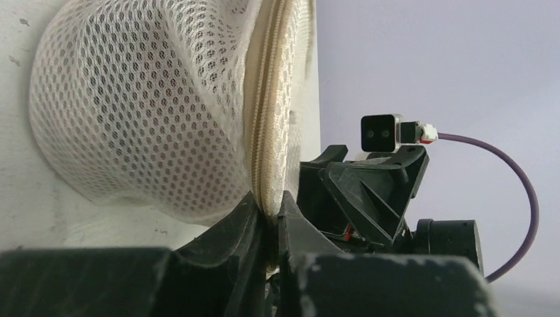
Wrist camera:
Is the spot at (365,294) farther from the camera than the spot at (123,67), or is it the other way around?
the spot at (123,67)
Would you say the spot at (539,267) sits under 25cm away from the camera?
no
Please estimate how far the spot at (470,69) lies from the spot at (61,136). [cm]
roughly 69.0cm
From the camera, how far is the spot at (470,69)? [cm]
roughly 60.8cm
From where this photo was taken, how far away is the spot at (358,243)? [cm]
roughly 26.2cm
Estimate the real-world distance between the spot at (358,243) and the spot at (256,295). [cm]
roughly 18.7cm
